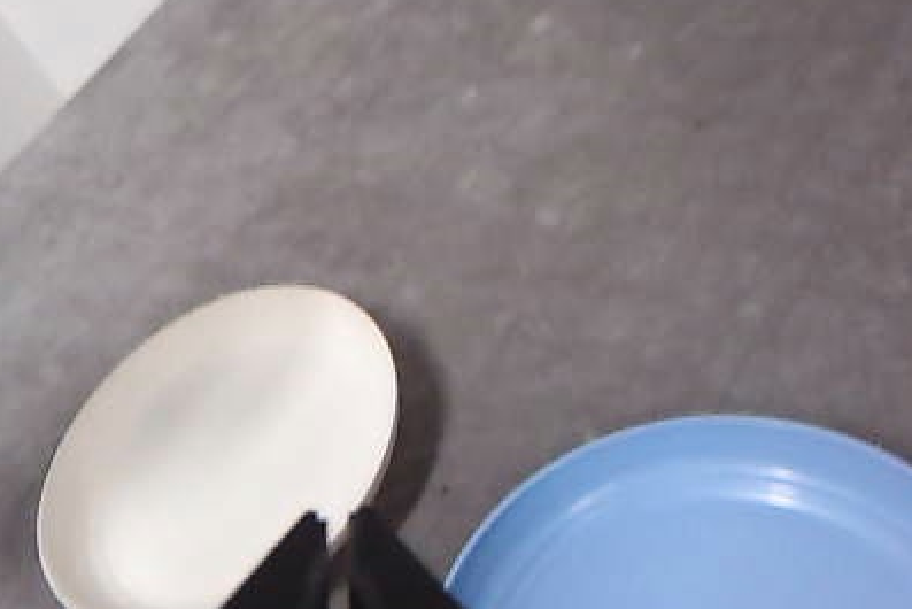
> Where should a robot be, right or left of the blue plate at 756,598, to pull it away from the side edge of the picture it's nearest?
left
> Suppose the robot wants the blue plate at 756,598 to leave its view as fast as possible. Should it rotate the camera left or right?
left
